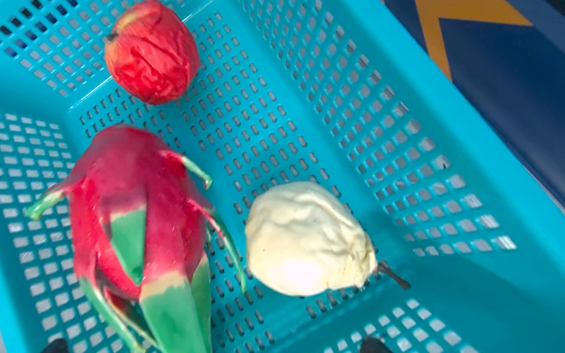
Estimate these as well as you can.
Find the distance between the surface at (x=387, y=173) and the camera. Round it. Say it as you would aloud.
twenty-two centimetres
Tell which is farther away: the surface at (x=176, y=327) or the surface at (x=0, y=348).
the surface at (x=0, y=348)
How far does the surface at (x=42, y=139) lie from the point of view of this shot? Round it. Say it as you would aloud.
twenty-four centimetres
For the surface at (x=521, y=217) and the surface at (x=142, y=165), whose distance to the camera is larger?
the surface at (x=142, y=165)
